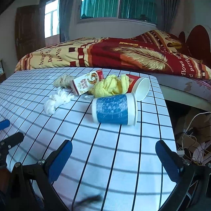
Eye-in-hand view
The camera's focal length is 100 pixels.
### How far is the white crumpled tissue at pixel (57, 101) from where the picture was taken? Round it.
Around 25 centimetres.

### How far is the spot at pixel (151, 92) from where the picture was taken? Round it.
Around 31 centimetres.

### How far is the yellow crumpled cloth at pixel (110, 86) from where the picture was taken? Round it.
Around 25 centimetres.

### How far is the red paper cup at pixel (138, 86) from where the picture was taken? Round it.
Around 24 centimetres.

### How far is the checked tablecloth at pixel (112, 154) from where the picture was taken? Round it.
Around 16 centimetres.

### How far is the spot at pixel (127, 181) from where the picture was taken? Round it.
Around 12 centimetres.

